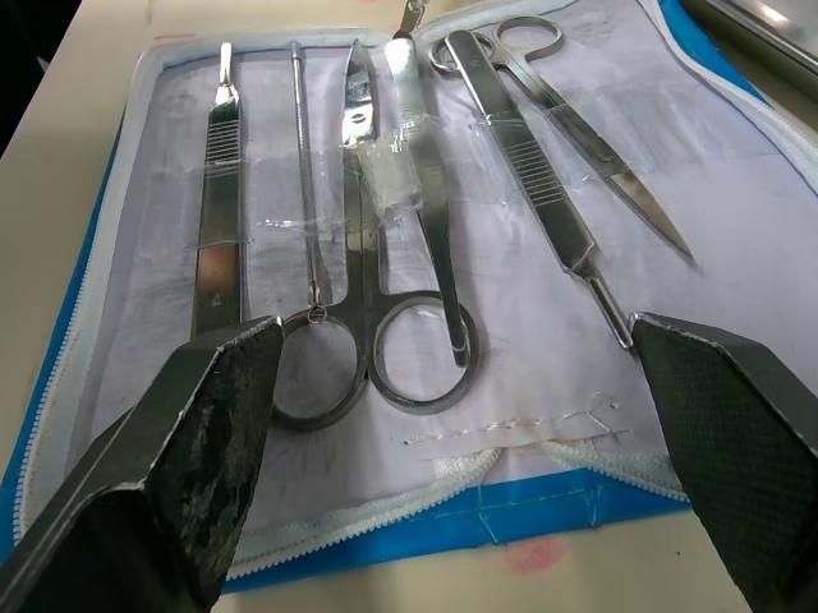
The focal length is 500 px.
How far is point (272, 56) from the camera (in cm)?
15.8
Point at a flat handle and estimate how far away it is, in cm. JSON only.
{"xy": [217, 192], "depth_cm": 12.3}
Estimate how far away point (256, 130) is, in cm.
13.7
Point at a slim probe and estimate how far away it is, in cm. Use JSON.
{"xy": [304, 178], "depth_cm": 12.5}
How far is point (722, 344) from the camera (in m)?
0.073
